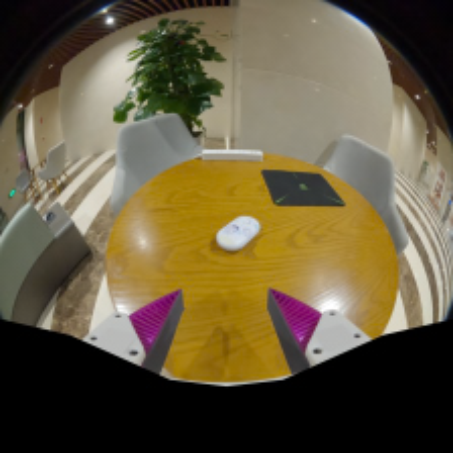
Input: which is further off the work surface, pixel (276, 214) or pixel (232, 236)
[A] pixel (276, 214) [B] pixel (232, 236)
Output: [B] pixel (232, 236)
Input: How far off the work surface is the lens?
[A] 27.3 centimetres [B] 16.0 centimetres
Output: [A] 27.3 centimetres
